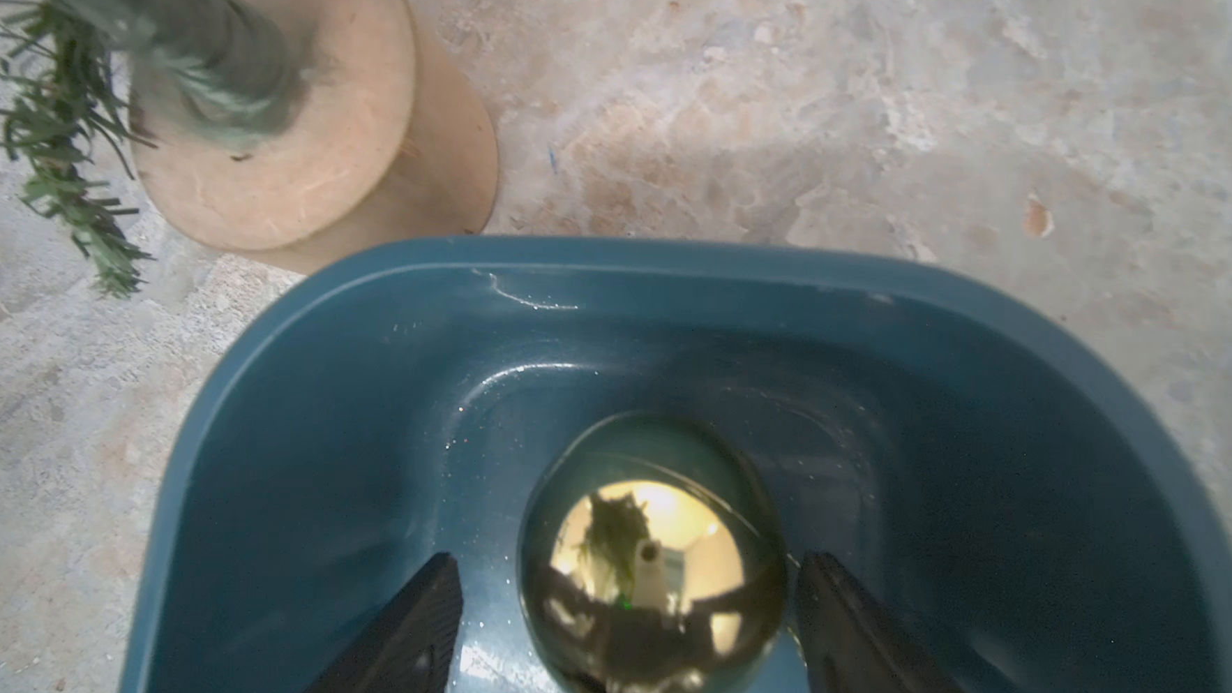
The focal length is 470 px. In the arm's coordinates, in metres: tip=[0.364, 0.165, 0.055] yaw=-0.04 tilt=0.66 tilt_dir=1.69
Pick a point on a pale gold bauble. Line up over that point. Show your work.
Pale gold bauble: at (654, 552)
Spot straight below the gripper: (629, 574)
Gap right in the image ≈ 0.006 m
Gap up in the image ≈ 0.006 m
Image right, in the arm's axes = (cos(yaw), sin(yaw)) = (cos(-0.04), sin(-0.04)) = (0.999, -0.040)
Image up, in the arm's axes = (-sin(yaw), cos(yaw)) = (0.040, 0.999)
Move = gap right × image right + gap up × image up = 0.006 × (0.999, -0.040) + 0.006 × (0.040, 0.999) = (0.006, 0.006) m
Target = tip + move = (0.364, 0.165) + (0.006, 0.006) = (0.370, 0.171) m
Length of the move = √(0.006² + 0.006²) = 0.008 m
Lined up before moving (within 0.02 m)? 0.008 < 0.02, so yes
